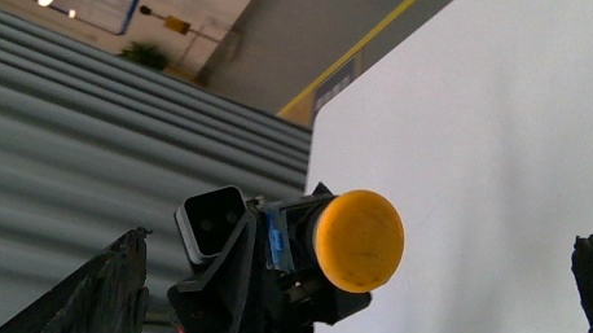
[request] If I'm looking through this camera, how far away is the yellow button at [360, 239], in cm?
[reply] approx. 16.7 centimeters
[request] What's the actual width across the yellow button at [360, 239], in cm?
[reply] approx. 3.1 centimeters
